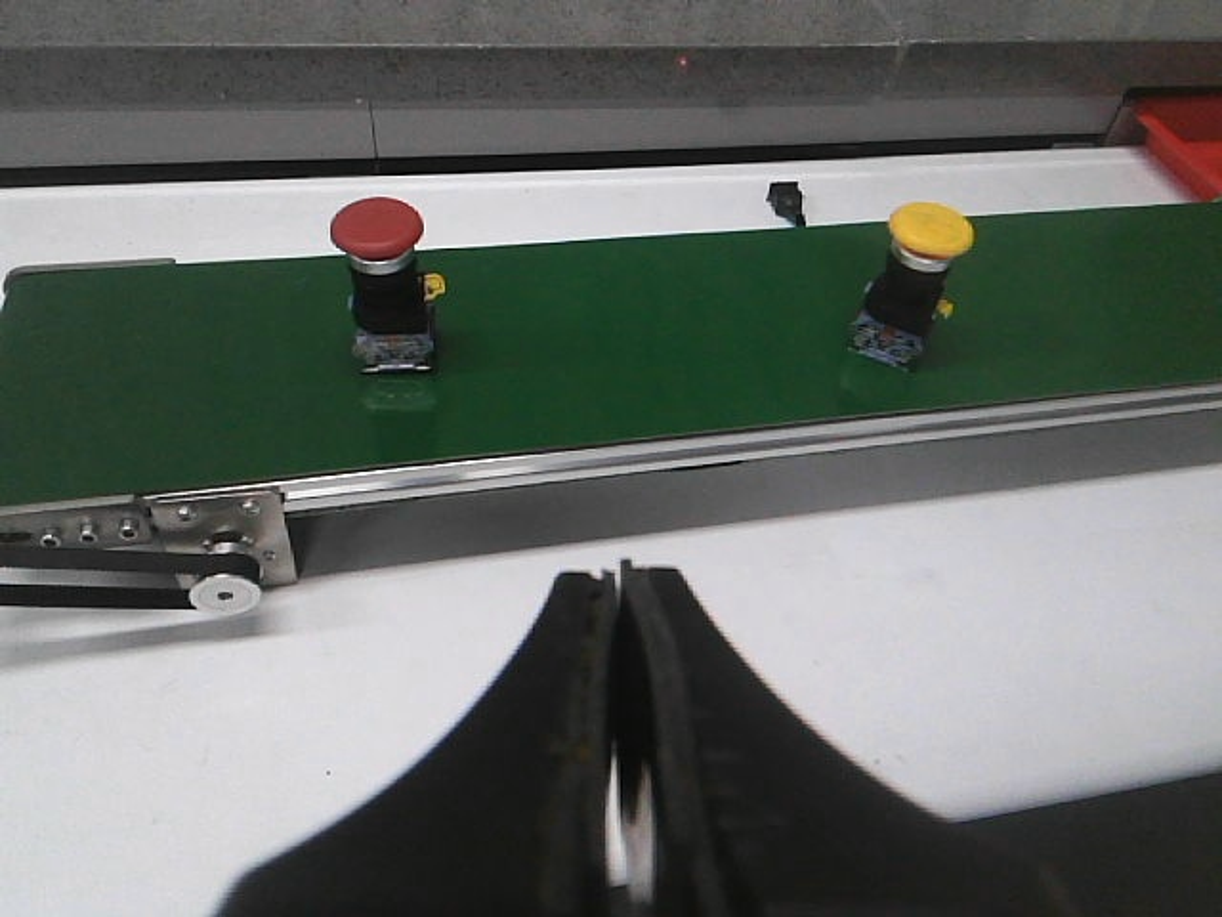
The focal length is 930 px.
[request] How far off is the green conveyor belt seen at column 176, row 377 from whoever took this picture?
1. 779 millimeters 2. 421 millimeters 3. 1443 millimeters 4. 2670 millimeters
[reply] 2. 421 millimeters
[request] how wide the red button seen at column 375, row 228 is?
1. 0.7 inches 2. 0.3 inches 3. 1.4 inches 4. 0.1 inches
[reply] 3. 1.4 inches
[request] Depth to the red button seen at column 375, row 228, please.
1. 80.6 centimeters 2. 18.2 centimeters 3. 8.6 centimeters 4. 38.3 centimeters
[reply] 4. 38.3 centimeters
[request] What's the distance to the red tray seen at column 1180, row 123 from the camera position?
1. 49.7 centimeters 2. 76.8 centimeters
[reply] 2. 76.8 centimeters
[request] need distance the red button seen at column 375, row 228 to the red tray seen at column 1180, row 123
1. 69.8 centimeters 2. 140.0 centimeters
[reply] 1. 69.8 centimeters
